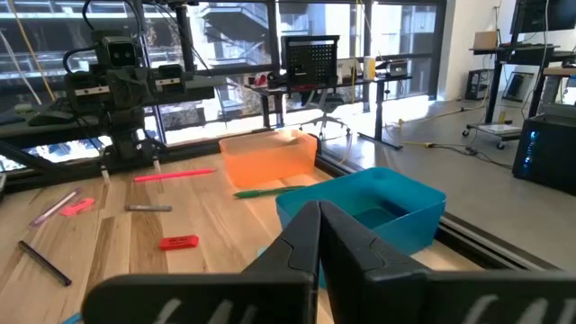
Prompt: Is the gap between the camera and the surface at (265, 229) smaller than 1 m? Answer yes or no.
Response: yes

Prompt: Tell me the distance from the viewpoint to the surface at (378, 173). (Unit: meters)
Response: 0.43

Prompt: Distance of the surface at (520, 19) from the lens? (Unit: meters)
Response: 2.80

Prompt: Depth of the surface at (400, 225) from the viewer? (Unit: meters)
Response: 0.31

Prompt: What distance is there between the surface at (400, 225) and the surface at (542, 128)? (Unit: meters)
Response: 2.60

